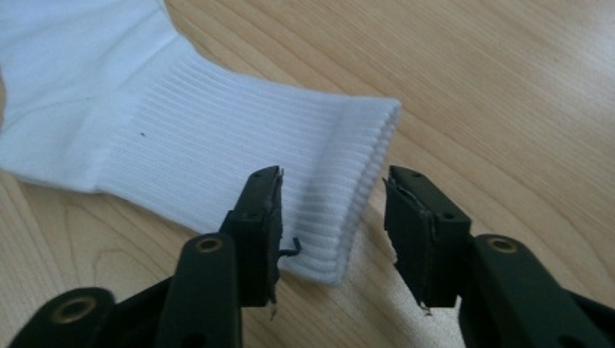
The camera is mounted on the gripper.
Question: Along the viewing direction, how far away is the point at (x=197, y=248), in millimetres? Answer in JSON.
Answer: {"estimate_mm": 67}

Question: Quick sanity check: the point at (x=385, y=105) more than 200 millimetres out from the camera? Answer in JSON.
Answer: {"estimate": false}

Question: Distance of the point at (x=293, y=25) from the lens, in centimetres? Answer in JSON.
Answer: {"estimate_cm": 16.8}

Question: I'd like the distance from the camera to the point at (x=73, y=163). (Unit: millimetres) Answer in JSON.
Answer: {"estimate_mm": 123}

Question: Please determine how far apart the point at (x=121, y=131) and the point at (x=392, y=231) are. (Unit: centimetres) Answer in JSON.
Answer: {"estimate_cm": 11.3}

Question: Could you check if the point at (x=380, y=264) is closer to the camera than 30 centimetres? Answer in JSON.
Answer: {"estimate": true}

